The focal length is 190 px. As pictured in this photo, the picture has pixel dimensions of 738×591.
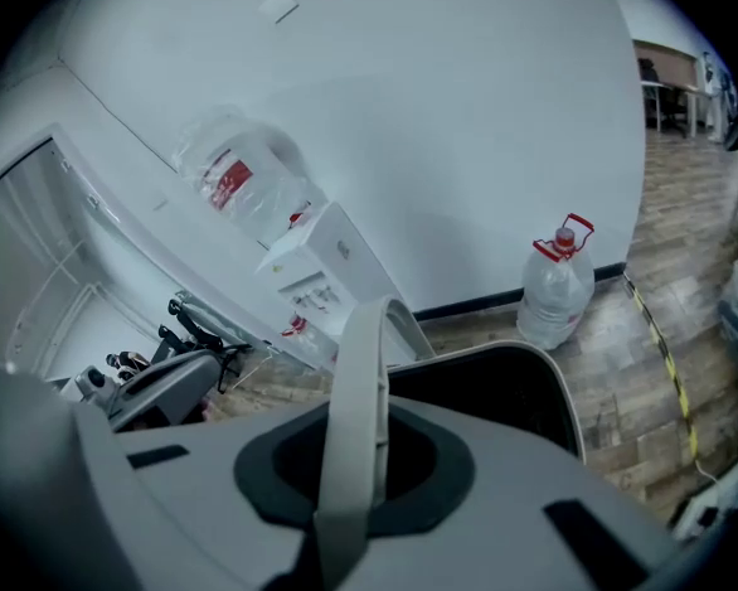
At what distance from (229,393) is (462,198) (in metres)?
2.74

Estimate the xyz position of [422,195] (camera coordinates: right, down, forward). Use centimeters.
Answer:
(17.1, -32.2, 56.5)

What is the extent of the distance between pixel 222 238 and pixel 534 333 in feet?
4.47

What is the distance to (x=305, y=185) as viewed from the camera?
1.773 feet

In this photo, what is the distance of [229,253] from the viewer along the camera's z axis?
749 millimetres

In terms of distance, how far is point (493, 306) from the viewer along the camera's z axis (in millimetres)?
862

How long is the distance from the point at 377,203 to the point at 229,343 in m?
2.51

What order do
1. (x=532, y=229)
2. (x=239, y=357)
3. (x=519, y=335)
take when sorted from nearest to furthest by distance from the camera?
(x=532, y=229) → (x=519, y=335) → (x=239, y=357)

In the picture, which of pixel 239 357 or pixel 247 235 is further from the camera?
pixel 239 357

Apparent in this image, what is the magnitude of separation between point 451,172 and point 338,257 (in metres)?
0.43

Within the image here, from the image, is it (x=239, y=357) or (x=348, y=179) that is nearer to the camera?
(x=348, y=179)

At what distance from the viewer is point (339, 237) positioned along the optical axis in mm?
605

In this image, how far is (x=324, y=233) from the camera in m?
0.54

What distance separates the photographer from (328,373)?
119.9 cm

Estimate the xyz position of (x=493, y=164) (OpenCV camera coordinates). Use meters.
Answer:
(0.359, -0.386, 0.436)

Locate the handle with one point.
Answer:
[354,397]

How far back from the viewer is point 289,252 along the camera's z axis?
18.98 inches

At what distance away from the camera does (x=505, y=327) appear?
778 mm
